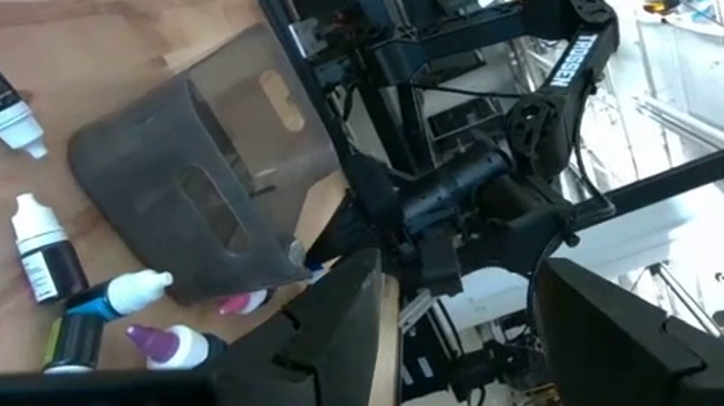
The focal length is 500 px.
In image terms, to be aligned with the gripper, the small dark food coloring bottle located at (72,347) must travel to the right.
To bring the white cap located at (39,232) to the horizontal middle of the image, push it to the right.
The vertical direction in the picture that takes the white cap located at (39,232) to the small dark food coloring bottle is down.
